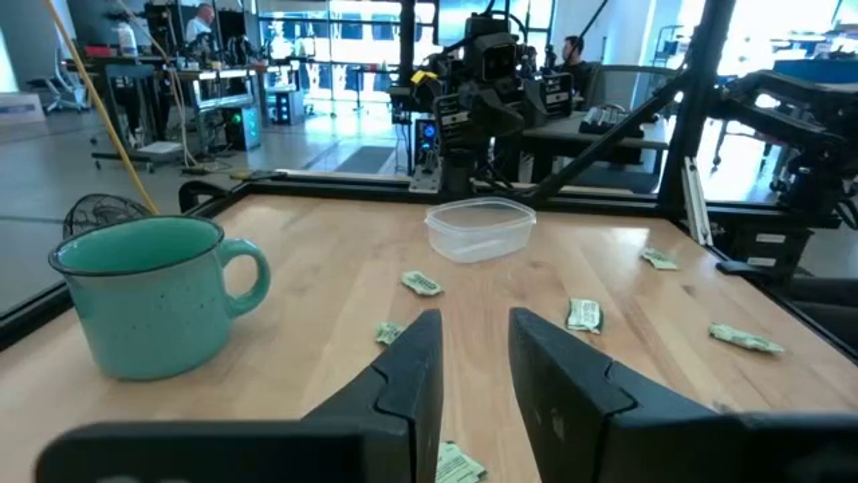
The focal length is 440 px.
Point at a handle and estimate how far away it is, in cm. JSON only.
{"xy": [233, 248], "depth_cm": 36.4}
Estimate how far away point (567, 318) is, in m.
0.433
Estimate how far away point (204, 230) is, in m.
0.366
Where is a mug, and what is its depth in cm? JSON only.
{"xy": [136, 326], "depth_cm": 30.1}
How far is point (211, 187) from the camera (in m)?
0.679
